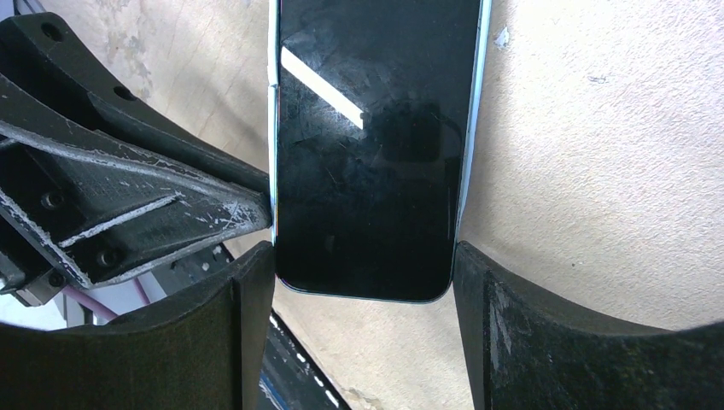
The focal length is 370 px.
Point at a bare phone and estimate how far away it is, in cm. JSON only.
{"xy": [376, 60], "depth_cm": 12.9}
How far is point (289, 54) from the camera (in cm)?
13.1
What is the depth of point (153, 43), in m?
0.28
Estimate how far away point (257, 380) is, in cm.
11.9
